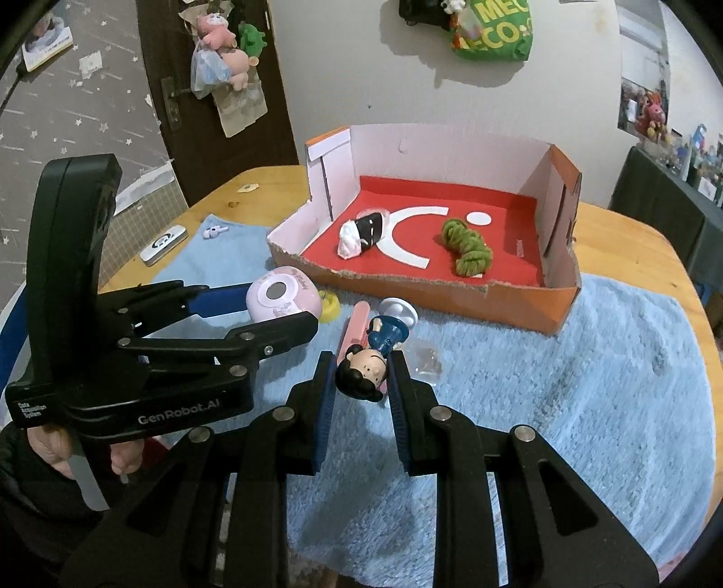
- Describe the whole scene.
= Two black grippers reach over a wooden table covered with a blue towel, and the nearer one holds a small doll figurine with dark hair. An open cardboard box with a red bottom sits on the towel with a green bundle and a black and white item inside. Behind the table are a pale wall, a dark door with plush toys hanging on it, and a grey wall with a star pattern.
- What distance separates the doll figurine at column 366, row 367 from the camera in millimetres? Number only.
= 108
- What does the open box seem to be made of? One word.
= Cardboard
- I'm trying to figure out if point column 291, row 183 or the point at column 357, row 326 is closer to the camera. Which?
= point at column 357, row 326
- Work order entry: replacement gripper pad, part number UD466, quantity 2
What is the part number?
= The part number is UD466.
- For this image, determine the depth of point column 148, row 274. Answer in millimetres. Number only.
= 360
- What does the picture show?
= A gripper holds a small figurine above a towel-covered table, with another gripper at the left and an open cardboard box behind.
